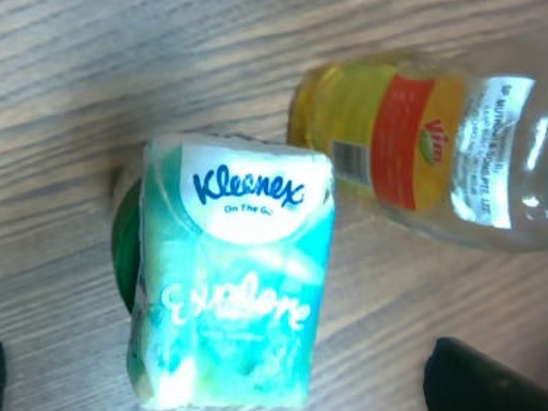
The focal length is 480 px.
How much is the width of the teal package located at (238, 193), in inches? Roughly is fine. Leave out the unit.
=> 2
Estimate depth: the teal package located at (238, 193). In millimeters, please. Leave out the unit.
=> 121
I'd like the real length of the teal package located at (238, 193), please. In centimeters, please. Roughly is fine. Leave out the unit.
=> 7
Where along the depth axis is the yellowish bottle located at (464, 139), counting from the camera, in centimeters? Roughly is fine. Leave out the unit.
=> 12
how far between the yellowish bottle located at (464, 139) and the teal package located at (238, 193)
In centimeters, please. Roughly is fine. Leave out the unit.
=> 6
